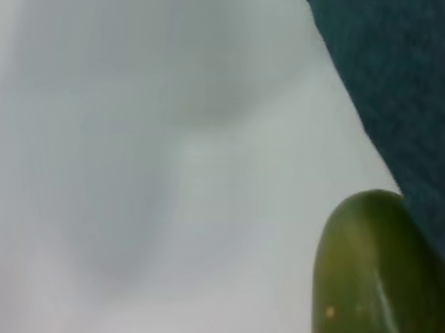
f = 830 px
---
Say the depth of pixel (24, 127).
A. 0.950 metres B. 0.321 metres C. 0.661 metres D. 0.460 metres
B
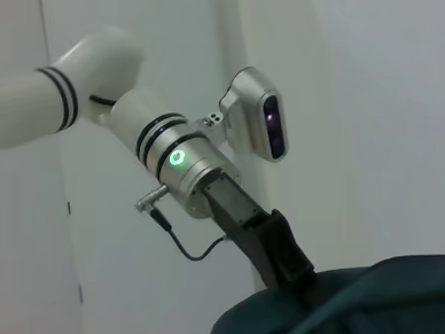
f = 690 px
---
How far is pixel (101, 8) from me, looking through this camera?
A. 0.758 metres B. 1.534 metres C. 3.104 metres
B
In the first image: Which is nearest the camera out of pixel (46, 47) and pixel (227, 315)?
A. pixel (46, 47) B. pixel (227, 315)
B
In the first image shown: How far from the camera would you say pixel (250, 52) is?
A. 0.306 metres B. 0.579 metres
A
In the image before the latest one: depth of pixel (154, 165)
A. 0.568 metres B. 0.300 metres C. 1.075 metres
B
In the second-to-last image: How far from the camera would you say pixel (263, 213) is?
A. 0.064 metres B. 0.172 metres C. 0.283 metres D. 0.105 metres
C
